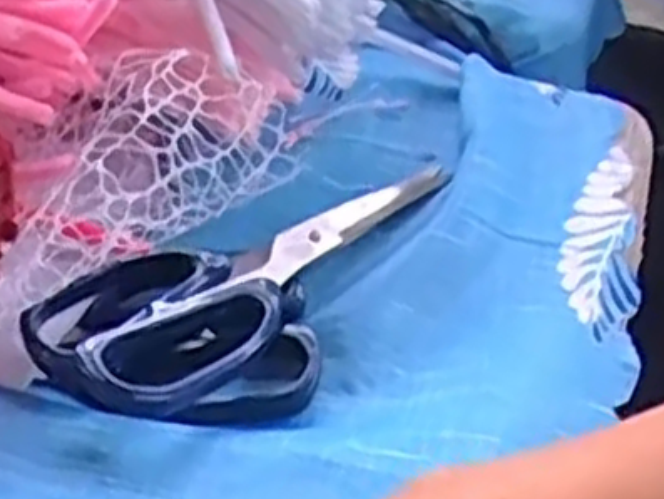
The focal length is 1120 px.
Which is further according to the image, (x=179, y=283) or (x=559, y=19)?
(x=559, y=19)

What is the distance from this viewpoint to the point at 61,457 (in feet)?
1.034

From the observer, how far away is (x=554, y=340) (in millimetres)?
375

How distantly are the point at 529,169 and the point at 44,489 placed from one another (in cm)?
22.6

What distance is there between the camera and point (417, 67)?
495 mm

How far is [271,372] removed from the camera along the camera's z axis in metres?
0.354

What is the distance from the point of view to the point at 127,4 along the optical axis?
0.429 meters

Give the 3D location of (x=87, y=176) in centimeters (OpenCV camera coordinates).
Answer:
(-7.8, -2.3, 35.9)

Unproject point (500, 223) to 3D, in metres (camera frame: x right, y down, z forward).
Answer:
(0.061, -0.009, 0.408)

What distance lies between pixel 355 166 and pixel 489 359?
0.116 m

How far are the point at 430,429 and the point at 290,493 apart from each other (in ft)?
0.161

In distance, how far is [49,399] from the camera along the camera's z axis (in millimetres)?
340

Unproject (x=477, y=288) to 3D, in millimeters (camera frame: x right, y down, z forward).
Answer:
(50, 13, 385)

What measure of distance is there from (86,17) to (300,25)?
79 millimetres

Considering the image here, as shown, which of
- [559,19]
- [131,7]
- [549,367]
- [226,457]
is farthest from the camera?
[559,19]

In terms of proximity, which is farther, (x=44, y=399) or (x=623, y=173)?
(x=623, y=173)

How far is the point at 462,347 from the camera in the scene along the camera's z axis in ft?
1.198

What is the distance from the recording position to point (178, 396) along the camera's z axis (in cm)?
34.4

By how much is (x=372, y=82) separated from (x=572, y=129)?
3.53 inches

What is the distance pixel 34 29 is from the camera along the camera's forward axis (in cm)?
39.8

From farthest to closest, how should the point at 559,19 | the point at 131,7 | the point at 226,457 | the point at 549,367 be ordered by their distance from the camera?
the point at 559,19
the point at 131,7
the point at 549,367
the point at 226,457

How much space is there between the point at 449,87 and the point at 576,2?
4.69 inches
